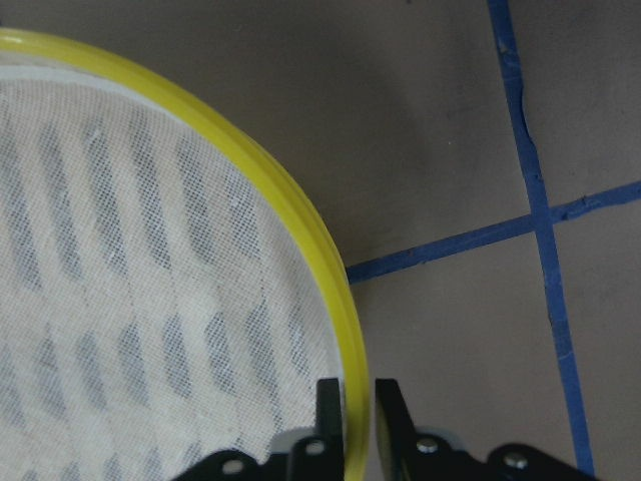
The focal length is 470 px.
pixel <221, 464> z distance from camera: 10.5 centimeters
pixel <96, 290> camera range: 16.2 centimeters
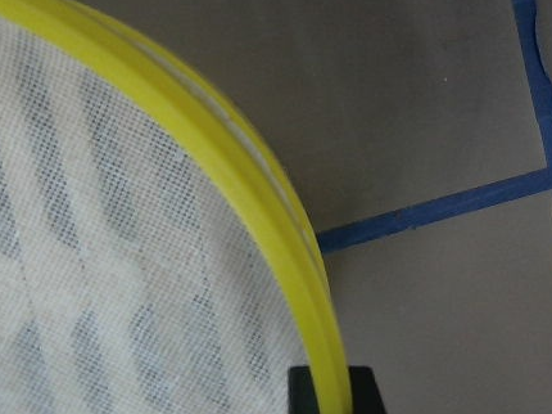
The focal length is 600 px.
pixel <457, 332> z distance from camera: 27.7 centimeters
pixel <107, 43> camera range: 11.8 centimeters
